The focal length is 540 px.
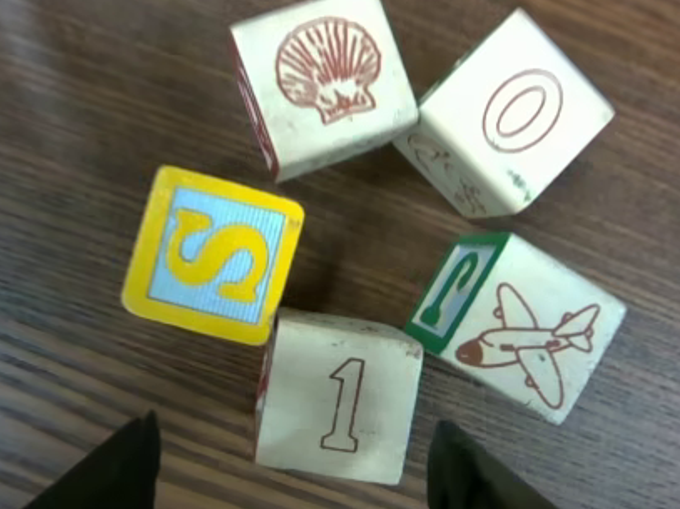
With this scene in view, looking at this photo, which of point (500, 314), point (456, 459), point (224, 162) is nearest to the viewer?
point (456, 459)

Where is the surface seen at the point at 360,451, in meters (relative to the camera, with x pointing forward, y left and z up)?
(0.109, -0.004, -0.039)

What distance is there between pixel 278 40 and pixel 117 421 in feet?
0.319

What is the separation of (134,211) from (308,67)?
0.186ft

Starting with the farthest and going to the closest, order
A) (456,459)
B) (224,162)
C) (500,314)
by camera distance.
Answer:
1. (224,162)
2. (500,314)
3. (456,459)

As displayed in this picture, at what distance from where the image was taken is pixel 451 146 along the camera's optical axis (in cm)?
11.2

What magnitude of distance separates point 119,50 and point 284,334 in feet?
0.268

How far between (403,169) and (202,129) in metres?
0.051

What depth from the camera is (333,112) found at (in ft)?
0.349

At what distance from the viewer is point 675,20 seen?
0.152 meters

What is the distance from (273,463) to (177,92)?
89 mm

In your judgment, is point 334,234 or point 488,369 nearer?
point 488,369

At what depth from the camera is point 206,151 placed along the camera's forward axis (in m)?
0.132

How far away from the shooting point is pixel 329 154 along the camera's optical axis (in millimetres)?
111

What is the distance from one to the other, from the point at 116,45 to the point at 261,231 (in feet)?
0.215

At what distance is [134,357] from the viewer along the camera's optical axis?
130 millimetres

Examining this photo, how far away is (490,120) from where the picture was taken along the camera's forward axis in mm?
111

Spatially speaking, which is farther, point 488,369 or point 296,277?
point 296,277

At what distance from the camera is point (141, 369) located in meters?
0.131

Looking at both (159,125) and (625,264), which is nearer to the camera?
(159,125)

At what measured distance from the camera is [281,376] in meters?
0.106

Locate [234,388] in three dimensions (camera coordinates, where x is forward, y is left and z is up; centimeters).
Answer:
(13.4, 2.7, -3.3)

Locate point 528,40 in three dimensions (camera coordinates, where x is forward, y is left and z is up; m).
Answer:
(0.112, -0.038, 0.043)
